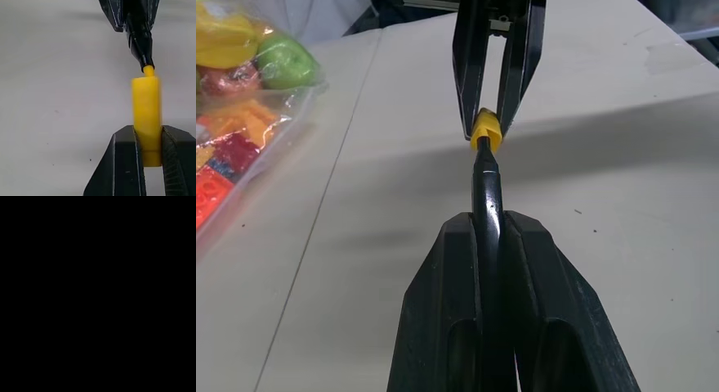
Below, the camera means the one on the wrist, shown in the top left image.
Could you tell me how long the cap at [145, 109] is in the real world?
Physically, the cap at [145, 109] is about 37 mm in length.
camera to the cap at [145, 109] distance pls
The z-distance from the camera to the cap at [145, 109] is 92 mm.
